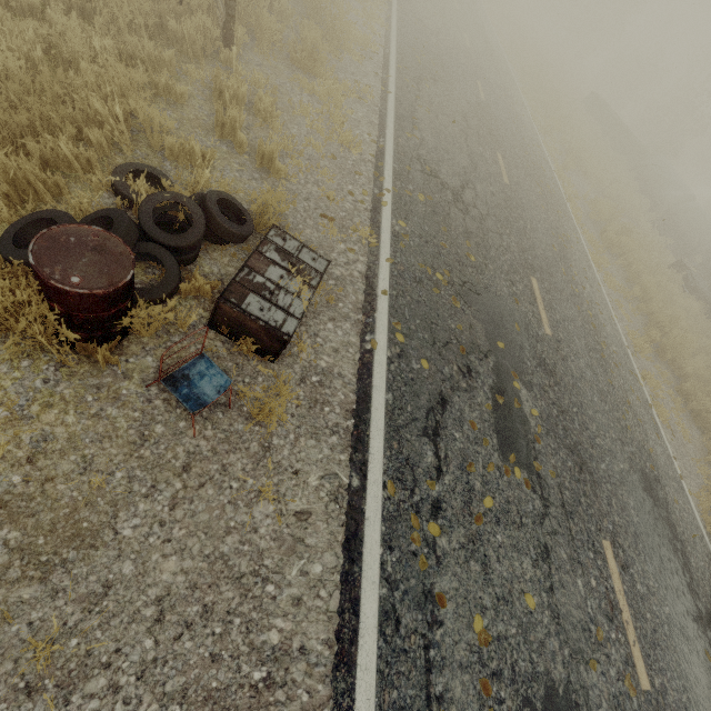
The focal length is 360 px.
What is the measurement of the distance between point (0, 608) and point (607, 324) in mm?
10823

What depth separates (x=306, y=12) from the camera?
27.8 ft

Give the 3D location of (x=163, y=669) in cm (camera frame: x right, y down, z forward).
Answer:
(-127, 208, 235)

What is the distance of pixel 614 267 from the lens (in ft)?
40.0

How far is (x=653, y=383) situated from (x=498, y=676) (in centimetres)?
853

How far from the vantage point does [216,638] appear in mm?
2557

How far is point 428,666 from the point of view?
119 inches

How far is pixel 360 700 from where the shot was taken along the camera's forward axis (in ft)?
8.85

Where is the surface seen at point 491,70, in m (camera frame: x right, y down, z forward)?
(5.77, -12.09, 15.08)

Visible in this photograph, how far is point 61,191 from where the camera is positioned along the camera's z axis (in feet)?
11.4

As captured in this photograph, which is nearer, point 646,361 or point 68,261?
point 68,261

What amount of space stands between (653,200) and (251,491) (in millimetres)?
27455

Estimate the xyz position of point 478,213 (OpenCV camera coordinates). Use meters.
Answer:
(2.63, -3.04, 7.62)

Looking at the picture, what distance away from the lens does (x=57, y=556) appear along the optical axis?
2.34m

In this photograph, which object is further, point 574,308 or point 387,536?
point 574,308

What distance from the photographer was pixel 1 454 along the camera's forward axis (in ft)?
7.94

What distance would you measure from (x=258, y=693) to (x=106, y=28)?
7.53 metres

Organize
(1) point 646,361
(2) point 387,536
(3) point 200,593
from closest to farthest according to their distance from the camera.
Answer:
(3) point 200,593 < (2) point 387,536 < (1) point 646,361

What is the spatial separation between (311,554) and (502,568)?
2149 mm

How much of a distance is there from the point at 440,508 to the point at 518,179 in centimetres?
990

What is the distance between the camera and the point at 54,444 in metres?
2.59

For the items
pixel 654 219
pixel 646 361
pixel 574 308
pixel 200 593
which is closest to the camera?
pixel 200 593

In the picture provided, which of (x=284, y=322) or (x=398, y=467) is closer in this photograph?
(x=284, y=322)
